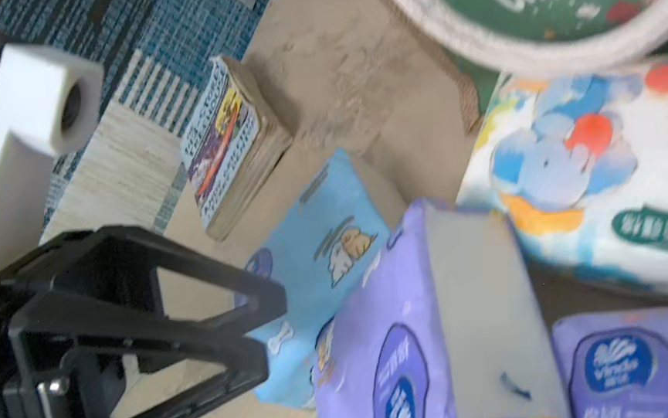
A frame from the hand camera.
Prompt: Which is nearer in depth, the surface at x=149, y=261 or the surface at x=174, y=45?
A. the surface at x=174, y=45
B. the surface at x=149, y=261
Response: B. the surface at x=149, y=261

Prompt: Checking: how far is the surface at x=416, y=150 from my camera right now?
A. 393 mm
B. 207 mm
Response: A. 393 mm

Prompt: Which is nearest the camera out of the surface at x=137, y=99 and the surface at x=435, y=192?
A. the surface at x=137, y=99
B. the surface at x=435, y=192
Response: B. the surface at x=435, y=192

